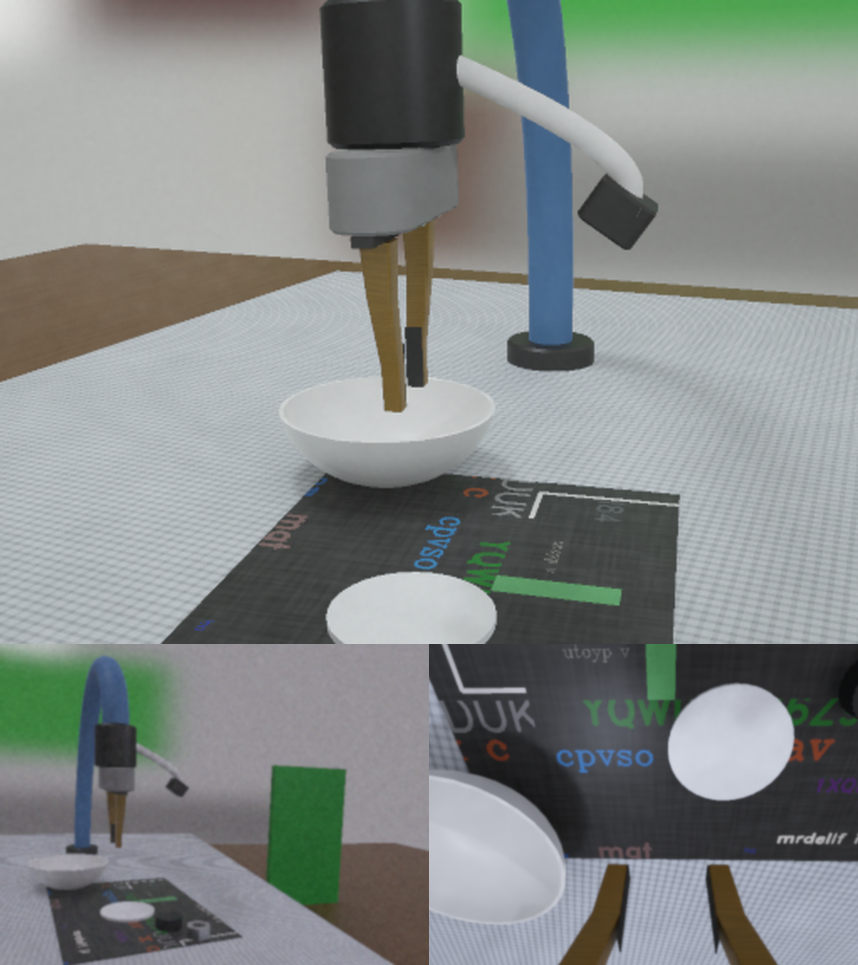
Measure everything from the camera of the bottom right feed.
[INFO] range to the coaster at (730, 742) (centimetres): 20
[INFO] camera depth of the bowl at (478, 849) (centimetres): 28
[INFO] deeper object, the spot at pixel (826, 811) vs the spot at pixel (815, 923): spot at pixel (815, 923)
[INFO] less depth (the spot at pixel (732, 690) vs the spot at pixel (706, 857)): spot at pixel (732, 690)
